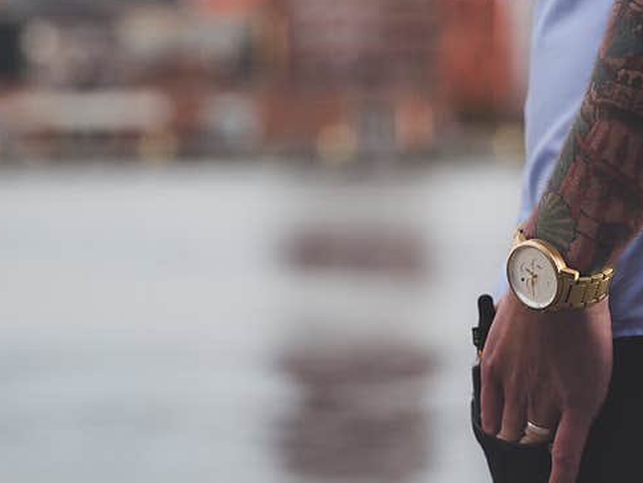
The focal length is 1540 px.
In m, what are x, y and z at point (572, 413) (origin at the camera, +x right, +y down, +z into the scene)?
(0.22, 0.15, 1.33)

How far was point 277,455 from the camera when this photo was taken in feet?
19.2

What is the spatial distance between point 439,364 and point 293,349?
1.07 meters

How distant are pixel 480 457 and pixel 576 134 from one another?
451 centimetres

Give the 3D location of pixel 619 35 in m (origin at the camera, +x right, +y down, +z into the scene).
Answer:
(0.25, -0.17, 1.31)

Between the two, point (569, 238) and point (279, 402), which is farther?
point (279, 402)

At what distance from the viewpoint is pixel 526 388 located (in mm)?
1341

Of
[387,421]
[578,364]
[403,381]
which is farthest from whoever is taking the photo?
[403,381]

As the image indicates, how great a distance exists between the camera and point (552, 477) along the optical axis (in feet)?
4.43

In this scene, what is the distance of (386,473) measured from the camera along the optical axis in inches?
218

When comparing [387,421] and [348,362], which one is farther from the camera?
[348,362]

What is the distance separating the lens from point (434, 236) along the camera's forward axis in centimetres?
2177

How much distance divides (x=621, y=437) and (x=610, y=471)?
0.03 m

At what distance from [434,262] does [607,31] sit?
15.4 m

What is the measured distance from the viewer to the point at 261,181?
54.3m

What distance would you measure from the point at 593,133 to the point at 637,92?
2.2 inches

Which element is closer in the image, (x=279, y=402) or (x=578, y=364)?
(x=578, y=364)

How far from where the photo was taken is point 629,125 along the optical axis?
1.30 meters

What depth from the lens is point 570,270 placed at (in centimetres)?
131

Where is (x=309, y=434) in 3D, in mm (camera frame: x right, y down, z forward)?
(-49, 796, 6317)

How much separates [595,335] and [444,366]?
7.09 metres

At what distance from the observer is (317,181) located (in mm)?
54507

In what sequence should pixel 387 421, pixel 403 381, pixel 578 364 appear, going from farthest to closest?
pixel 403 381
pixel 387 421
pixel 578 364
